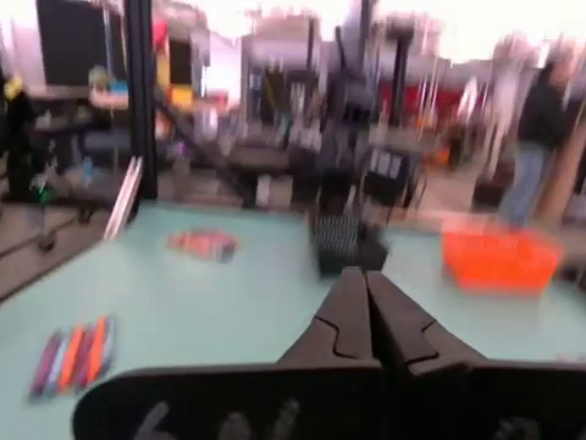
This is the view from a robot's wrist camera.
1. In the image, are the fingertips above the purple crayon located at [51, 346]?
yes
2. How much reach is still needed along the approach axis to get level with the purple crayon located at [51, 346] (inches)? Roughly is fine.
about 8 in
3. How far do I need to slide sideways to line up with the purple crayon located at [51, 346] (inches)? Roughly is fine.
left: 11 in
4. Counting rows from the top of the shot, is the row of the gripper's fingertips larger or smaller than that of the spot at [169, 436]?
smaller
